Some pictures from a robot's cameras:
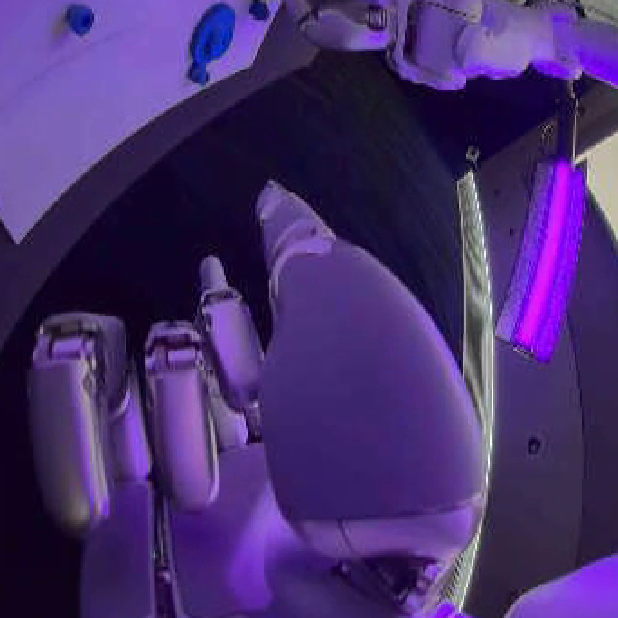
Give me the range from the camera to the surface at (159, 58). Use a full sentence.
In camera coordinates, the surface at (159, 58) has a depth of 15.1cm.

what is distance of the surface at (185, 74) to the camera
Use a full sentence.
Seen from the camera, the surface at (185, 74) lies at a depth of 20.2cm.

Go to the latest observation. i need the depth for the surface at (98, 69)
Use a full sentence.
The distance between the lens and the surface at (98, 69) is 10.0cm.

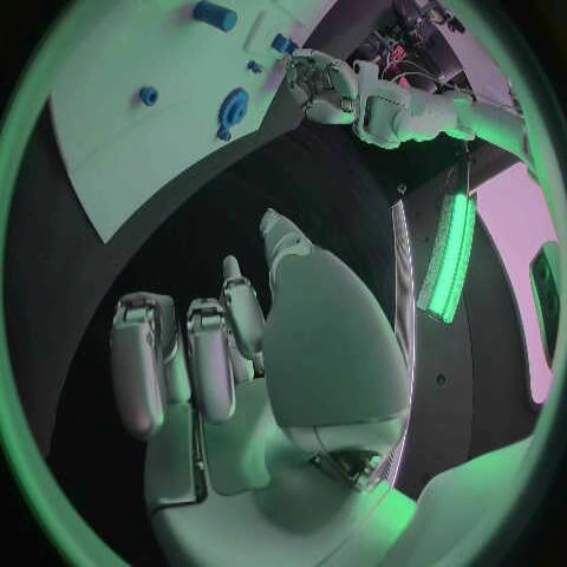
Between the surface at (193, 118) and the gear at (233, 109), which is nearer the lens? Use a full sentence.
In this photo, of the gear at (233, 109) and the surface at (193, 118), the one closer to the camera is the surface at (193, 118).

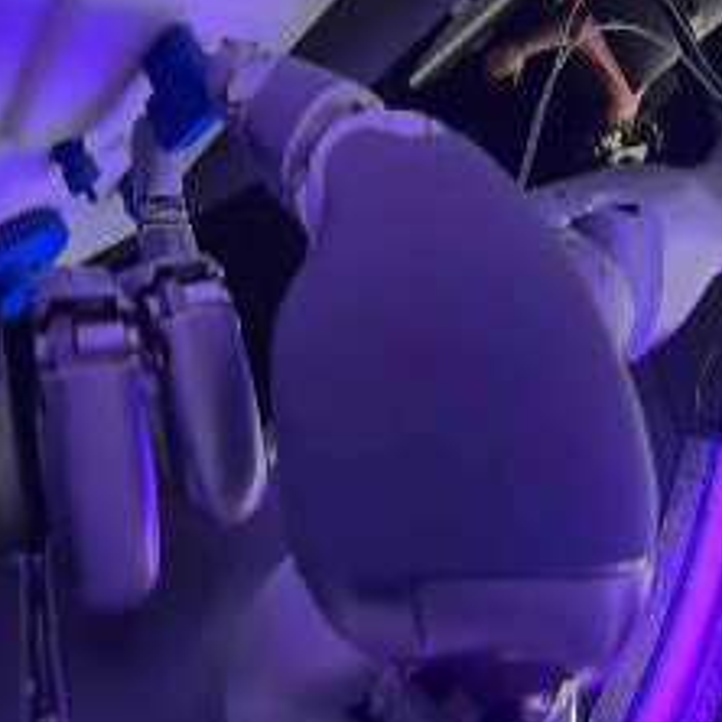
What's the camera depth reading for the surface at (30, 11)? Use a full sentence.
The camera is separated from the surface at (30, 11) by 6.3cm.

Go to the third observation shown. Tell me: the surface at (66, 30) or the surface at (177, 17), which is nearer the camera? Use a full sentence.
Between the surface at (66, 30) and the surface at (177, 17), the one more in the foreground is the surface at (66, 30).

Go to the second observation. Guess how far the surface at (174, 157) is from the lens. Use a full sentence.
Relative to the camera, the surface at (174, 157) sits at a depth of 17.5cm.

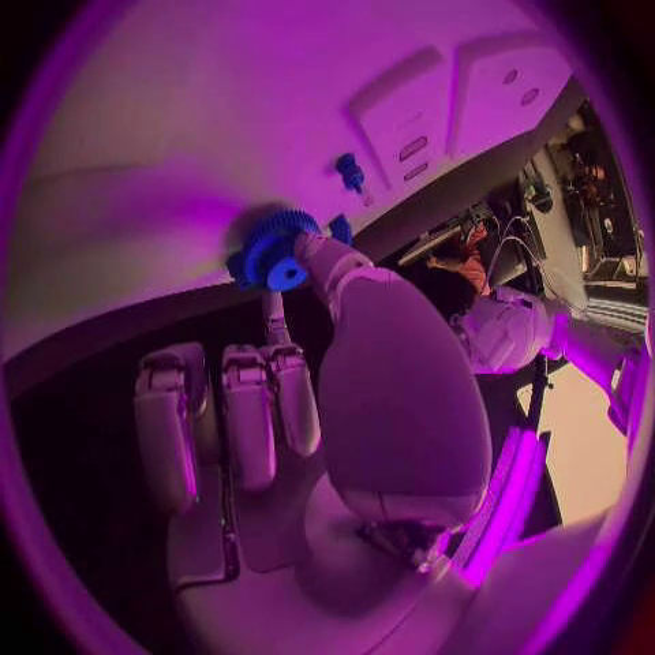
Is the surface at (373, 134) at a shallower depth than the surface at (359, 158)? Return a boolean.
True

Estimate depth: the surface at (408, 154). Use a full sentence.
From the lens, the surface at (408, 154) is about 10.3cm away.

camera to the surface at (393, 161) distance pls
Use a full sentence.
The distance between the lens and the surface at (393, 161) is 10.7cm.

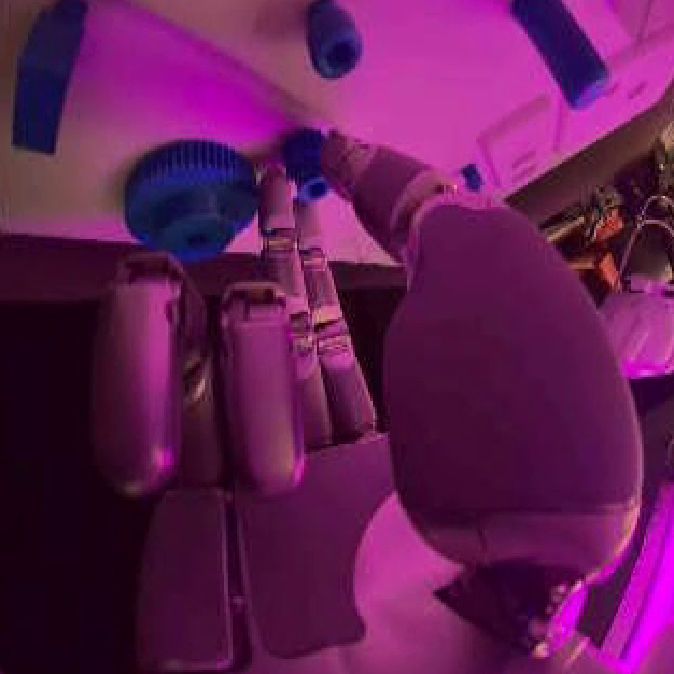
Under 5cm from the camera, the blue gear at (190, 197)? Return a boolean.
False

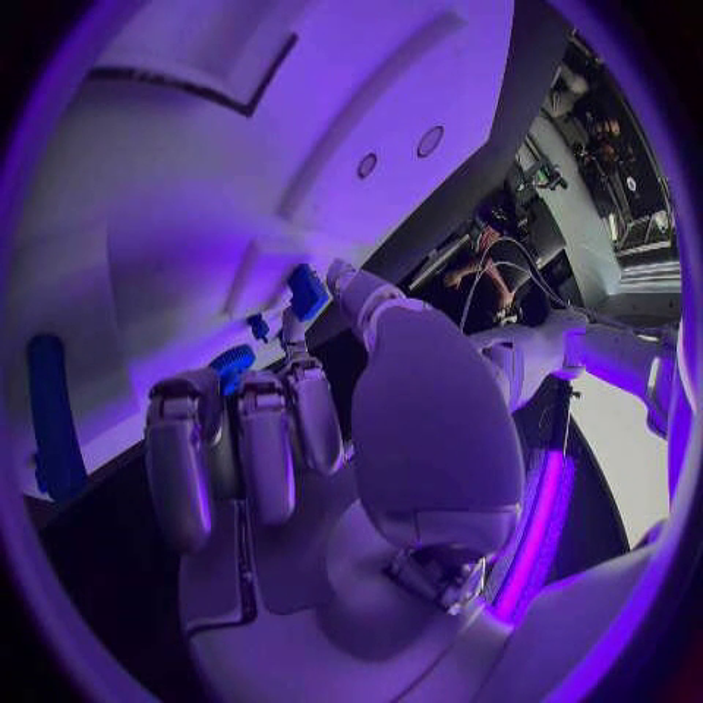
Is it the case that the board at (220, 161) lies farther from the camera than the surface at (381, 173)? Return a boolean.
False

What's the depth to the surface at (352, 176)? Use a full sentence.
In camera coordinates, the surface at (352, 176) has a depth of 8.5cm.

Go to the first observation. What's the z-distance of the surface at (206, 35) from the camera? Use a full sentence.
The z-distance from the camera to the surface at (206, 35) is 16.9cm.

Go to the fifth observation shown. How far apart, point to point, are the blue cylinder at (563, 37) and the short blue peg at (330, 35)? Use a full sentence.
Going straight from the blue cylinder at (563, 37) to the short blue peg at (330, 35) covers 7.1cm.

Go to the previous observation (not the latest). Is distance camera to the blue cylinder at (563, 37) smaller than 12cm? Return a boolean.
True

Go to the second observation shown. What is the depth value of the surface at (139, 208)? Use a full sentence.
Measured from the camera, the surface at (139, 208) is 17.5cm away.

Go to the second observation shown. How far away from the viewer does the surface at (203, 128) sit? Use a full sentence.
The distance from the camera to the surface at (203, 128) is 18.5cm.

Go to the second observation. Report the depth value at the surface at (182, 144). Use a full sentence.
The surface at (182, 144) lies at roughly 17.2cm from the camera.

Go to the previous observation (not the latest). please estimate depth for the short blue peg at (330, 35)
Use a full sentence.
The distance from the camera to the short blue peg at (330, 35) is 5.3cm.

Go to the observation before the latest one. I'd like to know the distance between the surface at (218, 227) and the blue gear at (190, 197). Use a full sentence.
The surface at (218, 227) and the blue gear at (190, 197) sit about 1.8cm from each other.

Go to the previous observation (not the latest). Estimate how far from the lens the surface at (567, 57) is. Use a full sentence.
From the lens, the surface at (567, 57) is about 5.0cm away.

